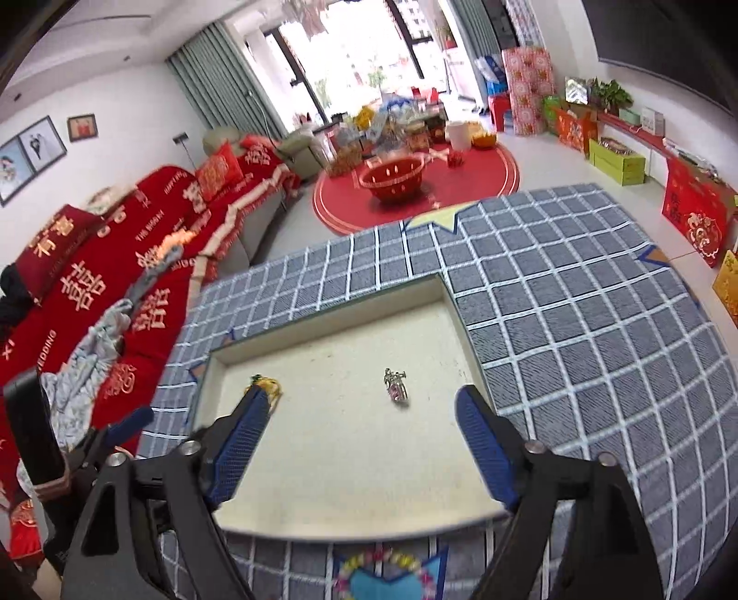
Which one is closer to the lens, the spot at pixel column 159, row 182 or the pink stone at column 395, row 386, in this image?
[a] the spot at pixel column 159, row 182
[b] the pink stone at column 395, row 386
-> [b] the pink stone at column 395, row 386
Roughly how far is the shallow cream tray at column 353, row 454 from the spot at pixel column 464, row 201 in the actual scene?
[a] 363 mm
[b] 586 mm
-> [b] 586 mm
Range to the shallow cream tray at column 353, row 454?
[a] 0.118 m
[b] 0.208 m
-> [b] 0.208 m
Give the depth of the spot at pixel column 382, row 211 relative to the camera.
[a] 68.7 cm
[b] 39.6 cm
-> [a] 68.7 cm
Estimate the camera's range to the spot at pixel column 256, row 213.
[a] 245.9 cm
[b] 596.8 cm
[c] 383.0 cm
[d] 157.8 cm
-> [d] 157.8 cm
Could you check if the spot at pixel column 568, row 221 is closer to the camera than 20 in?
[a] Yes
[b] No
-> [a] Yes
